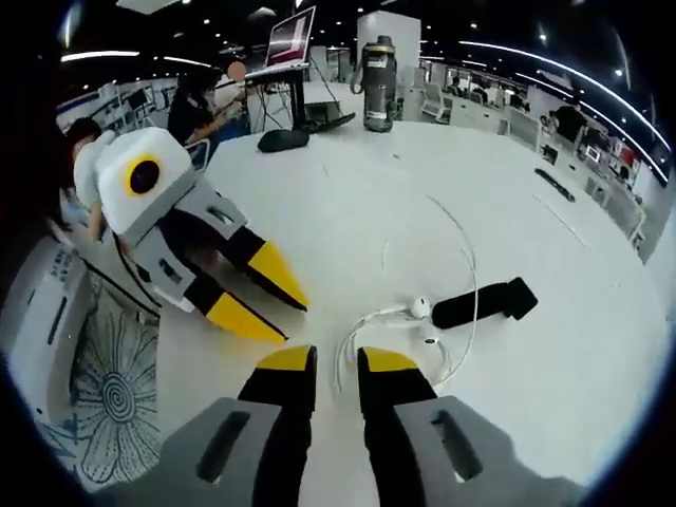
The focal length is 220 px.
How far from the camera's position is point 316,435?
0.093 metres

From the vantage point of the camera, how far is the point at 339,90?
1.727 metres

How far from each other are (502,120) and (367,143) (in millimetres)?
2424

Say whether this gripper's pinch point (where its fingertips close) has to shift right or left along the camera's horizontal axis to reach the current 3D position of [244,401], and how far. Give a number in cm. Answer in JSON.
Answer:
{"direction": "left", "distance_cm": 4.3}

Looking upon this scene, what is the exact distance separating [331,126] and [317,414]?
20.06 inches

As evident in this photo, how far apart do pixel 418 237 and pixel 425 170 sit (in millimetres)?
170

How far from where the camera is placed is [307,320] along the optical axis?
0.146 meters

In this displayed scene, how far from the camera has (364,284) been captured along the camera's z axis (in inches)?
6.58

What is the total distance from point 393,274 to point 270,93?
1909mm

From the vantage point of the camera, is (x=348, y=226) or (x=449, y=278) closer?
(x=449, y=278)

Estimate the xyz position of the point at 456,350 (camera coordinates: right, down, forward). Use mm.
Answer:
(82, 68, 126)

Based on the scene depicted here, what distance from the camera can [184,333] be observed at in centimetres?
13.2

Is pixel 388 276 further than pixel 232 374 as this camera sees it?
Yes

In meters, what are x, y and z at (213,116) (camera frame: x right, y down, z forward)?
(-0.873, -0.961, 1.205)

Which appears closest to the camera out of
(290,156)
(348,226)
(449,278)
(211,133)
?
(449,278)

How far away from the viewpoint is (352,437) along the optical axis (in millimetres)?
92

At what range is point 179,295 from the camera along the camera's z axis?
0.359ft

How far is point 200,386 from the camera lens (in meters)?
0.106

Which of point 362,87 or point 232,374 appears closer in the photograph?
point 232,374

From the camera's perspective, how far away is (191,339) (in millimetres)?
129

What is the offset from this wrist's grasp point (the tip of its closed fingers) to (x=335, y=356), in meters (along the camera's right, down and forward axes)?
(-0.012, 0.010, 0.001)

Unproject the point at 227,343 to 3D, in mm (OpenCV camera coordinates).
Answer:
(-74, 63, 130)

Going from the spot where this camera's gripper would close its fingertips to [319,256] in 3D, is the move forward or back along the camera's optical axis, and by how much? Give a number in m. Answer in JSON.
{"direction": "forward", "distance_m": 0.060}

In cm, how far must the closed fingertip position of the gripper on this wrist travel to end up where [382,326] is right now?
2.5

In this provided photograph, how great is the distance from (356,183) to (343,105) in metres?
1.979

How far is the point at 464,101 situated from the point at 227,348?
10.445 ft

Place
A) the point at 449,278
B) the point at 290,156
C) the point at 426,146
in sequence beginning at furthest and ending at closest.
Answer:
1. the point at 426,146
2. the point at 290,156
3. the point at 449,278
